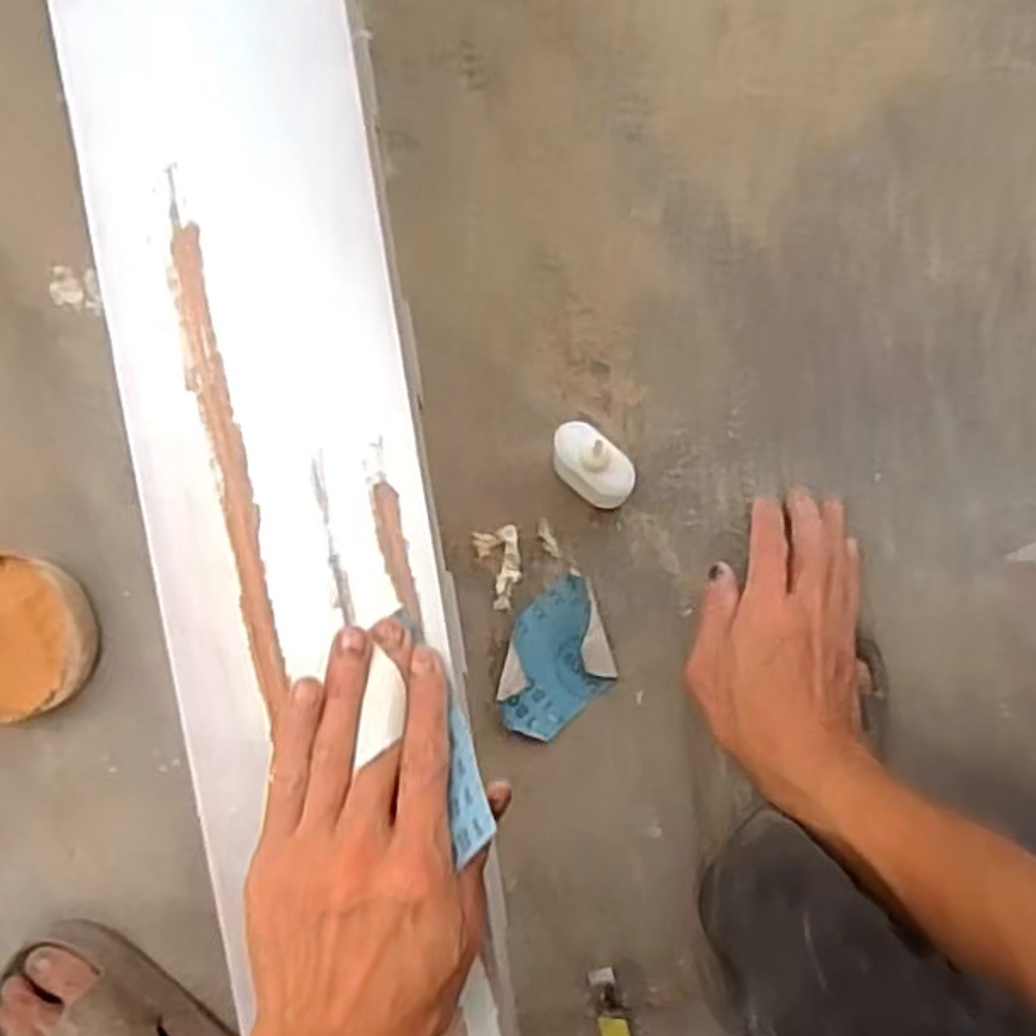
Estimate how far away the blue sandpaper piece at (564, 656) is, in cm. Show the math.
Edge pixels: (556, 575), (556, 738)
Real size ≈ 9.9 cm
Apparent size = 738 − 575 = 163 px
Focal length ≈ 970 px
Depth = focal length × real size / apparent size = 970 × 9.9 / 163 = 58.9 cm
